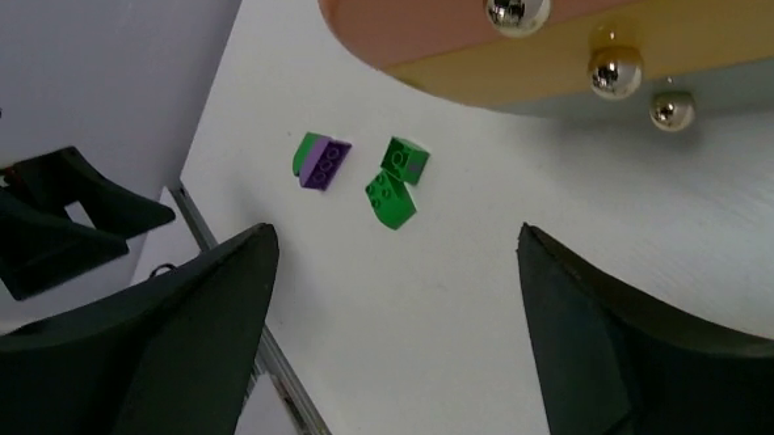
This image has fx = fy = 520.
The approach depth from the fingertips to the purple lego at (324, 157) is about 27 centimeters.
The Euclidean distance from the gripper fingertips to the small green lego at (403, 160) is 31 centimeters.
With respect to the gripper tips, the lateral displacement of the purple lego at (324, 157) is 10 centimeters to the left.
